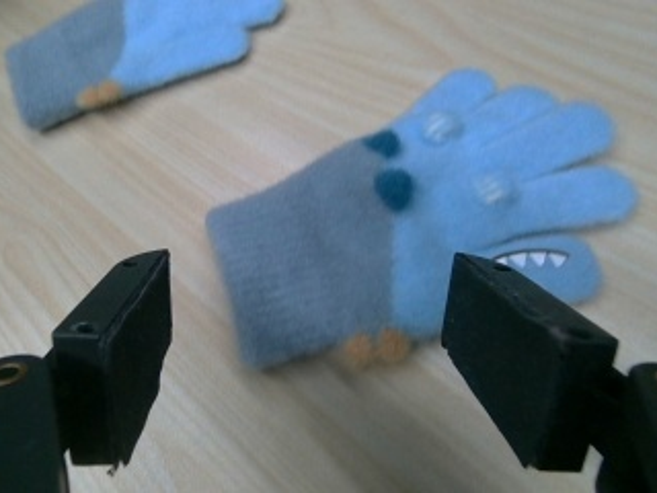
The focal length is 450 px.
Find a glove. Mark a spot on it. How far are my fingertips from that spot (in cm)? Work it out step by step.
Where the fingertips would meet: at (299, 272), depth ≈ 11.2 cm
Glove: at (462, 179), depth ≈ 13.9 cm
Ahead = object depth − fingertip depth = 13.9 − 11.2 = 2.7 cm
Right of the fingertips ≈ 5.3 cm
Down from the fingertips ≈ -2.7 cm
Distance = √(ahead² + right² + down²) = √(2.7² + 5.3² + (-2.7)²) = 6.5 cm
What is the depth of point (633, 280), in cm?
12.6
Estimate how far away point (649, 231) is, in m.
0.13
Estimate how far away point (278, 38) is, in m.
0.20
